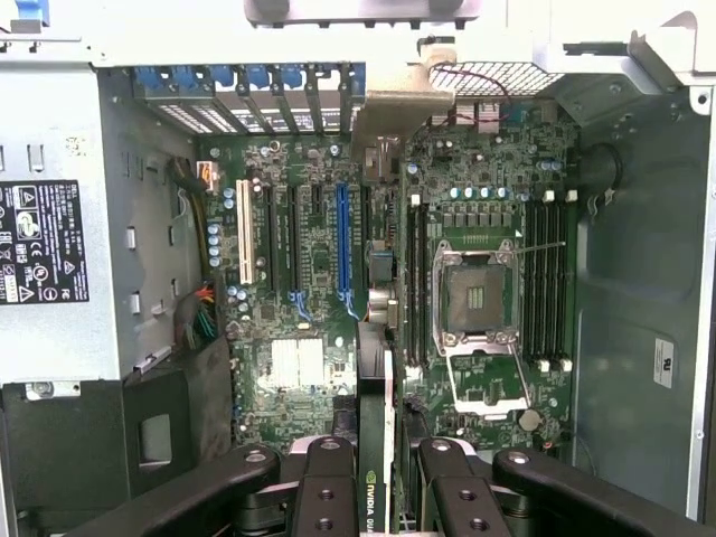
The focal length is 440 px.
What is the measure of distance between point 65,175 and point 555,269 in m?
0.366

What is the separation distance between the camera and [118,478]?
0.792 ft

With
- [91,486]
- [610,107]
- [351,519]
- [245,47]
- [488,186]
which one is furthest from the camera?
[488,186]

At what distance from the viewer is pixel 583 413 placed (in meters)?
0.384

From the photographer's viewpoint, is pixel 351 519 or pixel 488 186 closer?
pixel 351 519

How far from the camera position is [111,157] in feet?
0.768

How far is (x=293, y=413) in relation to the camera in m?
0.392

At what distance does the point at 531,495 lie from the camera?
9.2 centimetres

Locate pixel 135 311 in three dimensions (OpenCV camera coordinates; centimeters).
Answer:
(-13.0, 2.2, 25.7)

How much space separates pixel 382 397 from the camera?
0.433ft

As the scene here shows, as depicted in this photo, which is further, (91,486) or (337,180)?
(337,180)

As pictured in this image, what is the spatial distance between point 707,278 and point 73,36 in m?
0.359

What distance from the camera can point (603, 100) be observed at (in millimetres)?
283

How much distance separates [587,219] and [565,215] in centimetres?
1.8

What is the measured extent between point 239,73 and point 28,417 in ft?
0.736

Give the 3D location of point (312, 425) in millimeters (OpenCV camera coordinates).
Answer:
(-40, 136, 393)

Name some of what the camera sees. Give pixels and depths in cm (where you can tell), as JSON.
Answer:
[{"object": "gpu", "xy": [371, 403]}, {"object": "motherboard", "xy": [251, 336], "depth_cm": 38.3}]

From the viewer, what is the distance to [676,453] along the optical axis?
0.870 ft
